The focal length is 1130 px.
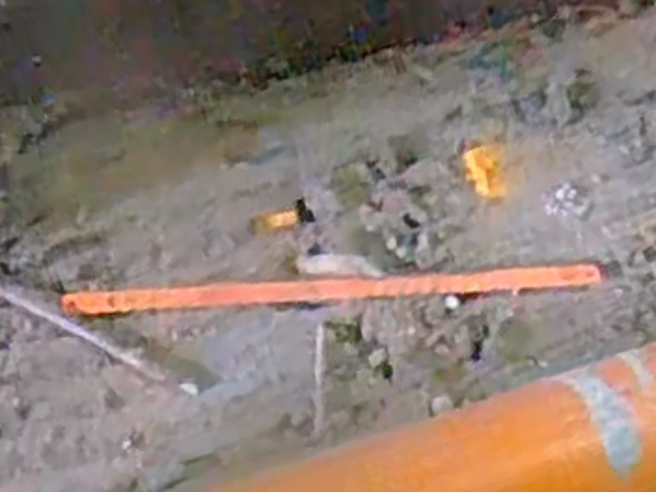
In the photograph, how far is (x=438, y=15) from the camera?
75.9 cm

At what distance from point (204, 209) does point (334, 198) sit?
0.08 metres

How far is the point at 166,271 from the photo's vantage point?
2.148ft

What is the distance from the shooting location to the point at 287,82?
2.388 feet

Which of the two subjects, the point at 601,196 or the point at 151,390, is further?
the point at 601,196

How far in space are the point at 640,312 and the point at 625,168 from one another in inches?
4.32

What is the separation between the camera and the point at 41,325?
0.62 meters

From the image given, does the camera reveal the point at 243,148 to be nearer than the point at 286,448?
No

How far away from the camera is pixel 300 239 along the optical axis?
0.68m

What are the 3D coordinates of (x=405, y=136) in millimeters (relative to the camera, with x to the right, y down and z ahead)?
(50, -70, 724)

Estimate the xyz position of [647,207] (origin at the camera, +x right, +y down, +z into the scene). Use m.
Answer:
(0.206, -0.024, 0.725)

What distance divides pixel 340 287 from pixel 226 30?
18.4 centimetres

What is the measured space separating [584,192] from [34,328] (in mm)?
355

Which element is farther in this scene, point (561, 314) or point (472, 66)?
point (472, 66)

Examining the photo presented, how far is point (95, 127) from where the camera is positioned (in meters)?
0.69

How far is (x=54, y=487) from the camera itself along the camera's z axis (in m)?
0.57

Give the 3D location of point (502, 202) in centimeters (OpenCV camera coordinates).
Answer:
(11.1, -2.8, 71.8)

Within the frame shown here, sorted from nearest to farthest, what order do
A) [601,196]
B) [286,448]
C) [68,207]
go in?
[286,448]
[68,207]
[601,196]

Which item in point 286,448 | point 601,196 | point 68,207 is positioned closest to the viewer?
point 286,448

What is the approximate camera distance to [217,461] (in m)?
0.59

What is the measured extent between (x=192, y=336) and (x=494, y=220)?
0.21m

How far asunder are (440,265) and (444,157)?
0.255 feet

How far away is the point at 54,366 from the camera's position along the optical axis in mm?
608
